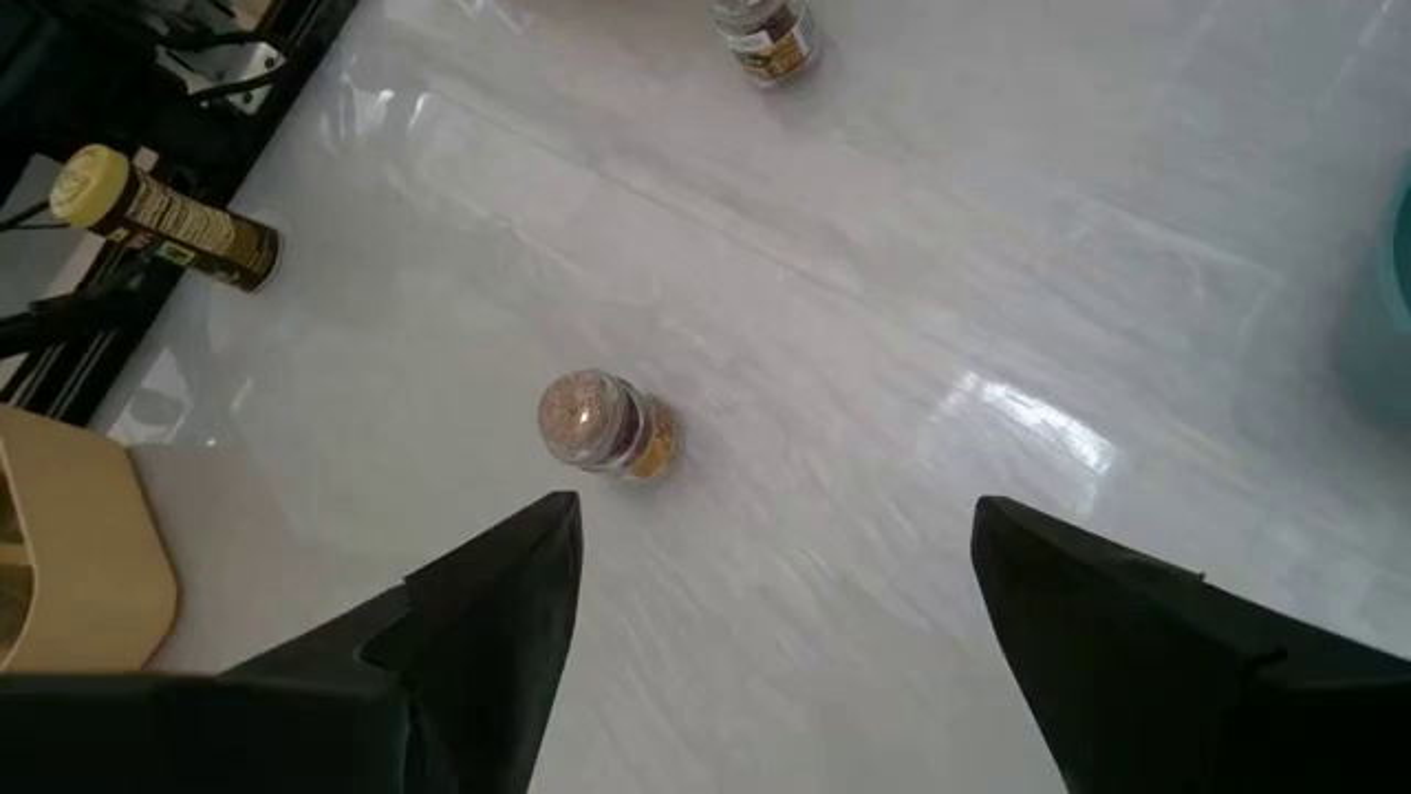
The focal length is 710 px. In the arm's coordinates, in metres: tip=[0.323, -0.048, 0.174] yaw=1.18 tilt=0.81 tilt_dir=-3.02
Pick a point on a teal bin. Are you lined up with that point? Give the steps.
Teal bin: at (1374, 338)
Going straight down, the gripper lands at: (965, 587)
Gap right in the image ≈ 0.131 m
Gap up in the image ≈ 0.072 m
Image right, in the arm's axes = (cos(yaw), sin(yaw)) = (cos(1.18), sin(1.18)) = (0.381, 0.925)
Image up, in the arm's axes = (-sin(yaw), cos(yaw)) = (-0.925, 0.381)
Move = gap right × image right + gap up × image up = 0.131 × (0.381, 0.925) + 0.072 × (-0.925, 0.381) = (-0.017, 0.149) m
Goal = tip + move = (0.323, -0.048) + (-0.017, 0.149) = (0.306, 0.101) m
Distance to move = √((-0.017)² + 0.149²) = 0.150 m
Lined up (within 0.02 m)? 0.150 ≥ 0.02, so no
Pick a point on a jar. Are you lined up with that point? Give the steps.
Jar: at (609, 428)
Going straight down, the gripper lands at: (965, 587)
Gap right in the image ≈ -0.116 m
Gap up in the image ≈ 0.058 m
Image right, in the arm's axes = (cos(yaw), sin(yaw)) = (cos(1.18), sin(1.18)) = (0.381, 0.925)
Image up, in the arm's axes = (-sin(yaw), cos(yaw)) = (-0.925, 0.381)
Move = gap right × image right + gap up × image up = -0.116 × (0.381, 0.925) + 0.058 × (-0.925, 0.381) = (-0.098, -0.085) m
Goal = tip + move = (0.323, -0.048) + (-0.098, -0.085) = (0.225, -0.133) m
Distance to move = √((-0.098)² + (-0.085)²) = 0.130 m
Lined up (within 0.02 m)? 0.130 ≥ 0.02, so no
